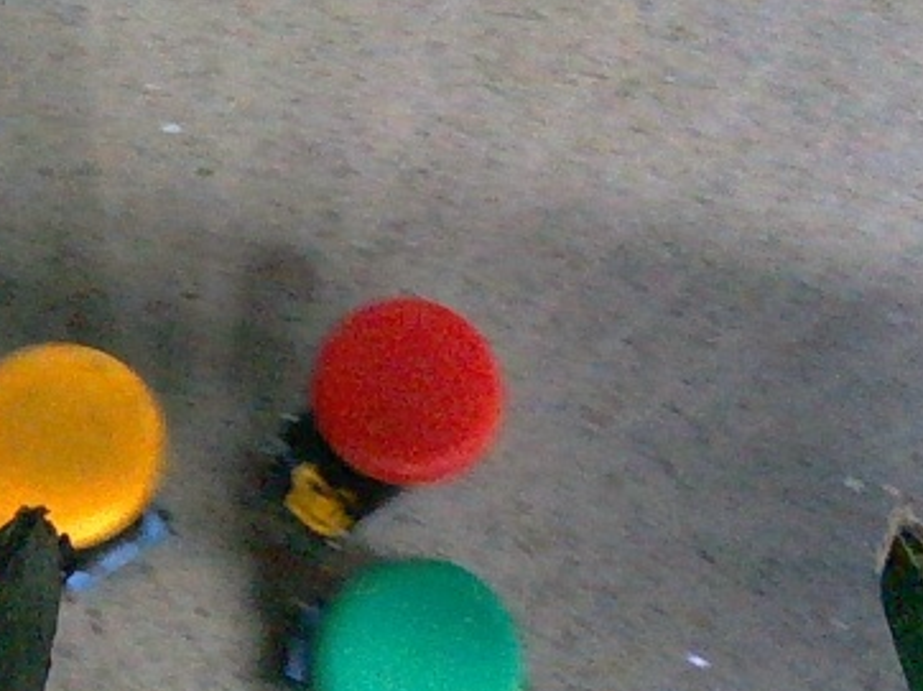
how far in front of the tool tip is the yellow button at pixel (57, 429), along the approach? Approximately 0.068 m.
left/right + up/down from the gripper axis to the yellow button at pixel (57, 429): Move the gripper 0.064 m to the left and 0.034 m down.
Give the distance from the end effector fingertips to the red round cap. The red round cap is 0.088 m away.
